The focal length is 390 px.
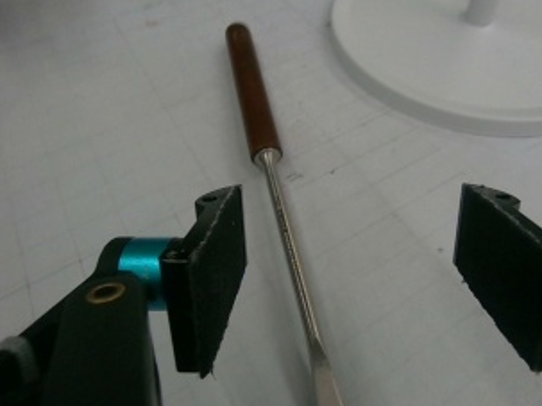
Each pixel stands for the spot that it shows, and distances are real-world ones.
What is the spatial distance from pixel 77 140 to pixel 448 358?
228mm

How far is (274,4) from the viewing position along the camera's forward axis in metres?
0.31

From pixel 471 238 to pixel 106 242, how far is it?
0.17 metres

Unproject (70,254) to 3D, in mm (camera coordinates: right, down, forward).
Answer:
(-95, 25, 197)

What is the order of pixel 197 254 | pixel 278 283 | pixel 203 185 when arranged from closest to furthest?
pixel 197 254
pixel 278 283
pixel 203 185

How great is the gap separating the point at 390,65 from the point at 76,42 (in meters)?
0.23

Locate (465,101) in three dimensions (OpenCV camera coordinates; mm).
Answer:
(114, -60, 216)

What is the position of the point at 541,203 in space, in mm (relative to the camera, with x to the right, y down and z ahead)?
(139, 0, 186)

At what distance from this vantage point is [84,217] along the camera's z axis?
0.684 feet

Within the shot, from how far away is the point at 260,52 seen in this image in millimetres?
274

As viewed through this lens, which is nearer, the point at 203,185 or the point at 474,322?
the point at 474,322

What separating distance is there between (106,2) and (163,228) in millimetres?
232

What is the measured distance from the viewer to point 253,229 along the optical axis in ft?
0.64

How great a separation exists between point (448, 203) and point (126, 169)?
0.17 m

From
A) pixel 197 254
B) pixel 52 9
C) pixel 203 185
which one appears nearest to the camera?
pixel 197 254

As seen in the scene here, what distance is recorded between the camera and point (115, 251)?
0.265 ft

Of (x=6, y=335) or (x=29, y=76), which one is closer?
(x=6, y=335)

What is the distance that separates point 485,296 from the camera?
8.7cm

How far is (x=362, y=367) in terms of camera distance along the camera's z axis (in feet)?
0.50

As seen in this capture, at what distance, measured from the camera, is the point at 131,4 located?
324 millimetres

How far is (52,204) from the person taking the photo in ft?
0.71

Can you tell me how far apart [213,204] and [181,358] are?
0.03m
